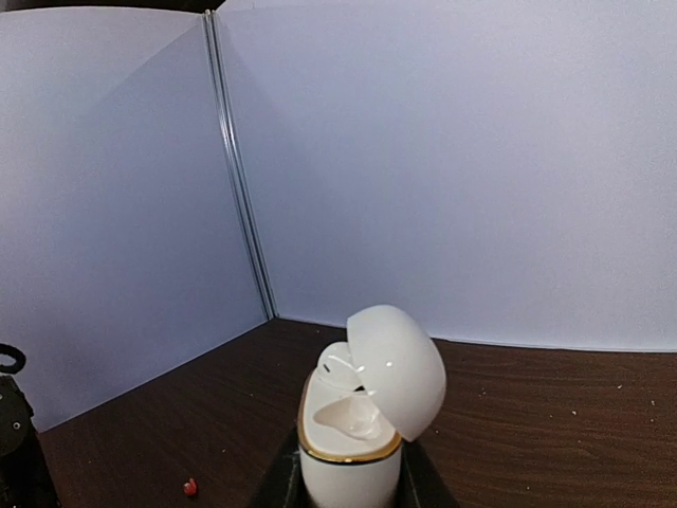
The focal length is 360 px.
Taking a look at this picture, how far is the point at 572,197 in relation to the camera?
1.553 feet

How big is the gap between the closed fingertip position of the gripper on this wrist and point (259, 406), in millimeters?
515

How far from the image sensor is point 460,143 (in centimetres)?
57.0

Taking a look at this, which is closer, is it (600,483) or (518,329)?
(600,483)

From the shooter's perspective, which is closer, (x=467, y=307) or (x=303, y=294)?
(x=467, y=307)

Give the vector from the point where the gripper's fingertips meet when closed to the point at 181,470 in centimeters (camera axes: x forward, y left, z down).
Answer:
(30.5, 22.6, 24.8)

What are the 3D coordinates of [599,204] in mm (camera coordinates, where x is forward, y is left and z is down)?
(448, -389, -71)

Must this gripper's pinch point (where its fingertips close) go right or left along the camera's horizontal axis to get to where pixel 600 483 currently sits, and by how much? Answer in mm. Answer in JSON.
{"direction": "right", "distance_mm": 258}

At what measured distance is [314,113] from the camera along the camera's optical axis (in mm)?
748

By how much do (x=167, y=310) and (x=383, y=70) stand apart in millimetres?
724

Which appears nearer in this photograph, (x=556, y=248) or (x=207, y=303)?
(x=556, y=248)

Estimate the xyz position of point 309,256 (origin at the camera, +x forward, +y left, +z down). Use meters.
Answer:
(0.872, 0.084, 0.012)

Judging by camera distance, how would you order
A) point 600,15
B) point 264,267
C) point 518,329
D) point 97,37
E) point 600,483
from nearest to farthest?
point 600,483 < point 600,15 < point 518,329 < point 97,37 < point 264,267

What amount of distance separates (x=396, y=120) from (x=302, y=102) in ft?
0.81

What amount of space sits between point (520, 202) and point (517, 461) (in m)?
0.39

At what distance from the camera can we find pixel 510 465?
0.32 metres

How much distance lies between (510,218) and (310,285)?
51.8cm

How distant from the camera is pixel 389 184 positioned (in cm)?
67.9

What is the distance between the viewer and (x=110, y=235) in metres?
0.70

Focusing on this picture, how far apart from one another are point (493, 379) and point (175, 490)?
1.571 feet

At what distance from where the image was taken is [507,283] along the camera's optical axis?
578 mm

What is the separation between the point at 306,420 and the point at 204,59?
1072 millimetres

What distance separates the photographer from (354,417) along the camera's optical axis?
69mm

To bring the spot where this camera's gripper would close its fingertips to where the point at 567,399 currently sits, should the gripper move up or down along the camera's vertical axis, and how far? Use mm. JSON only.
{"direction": "down", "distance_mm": 144}

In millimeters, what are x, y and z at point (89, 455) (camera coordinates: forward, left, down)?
(424, 422, 338)

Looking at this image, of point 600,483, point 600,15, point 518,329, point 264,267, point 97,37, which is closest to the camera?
point 600,483

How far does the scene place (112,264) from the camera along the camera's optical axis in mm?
697
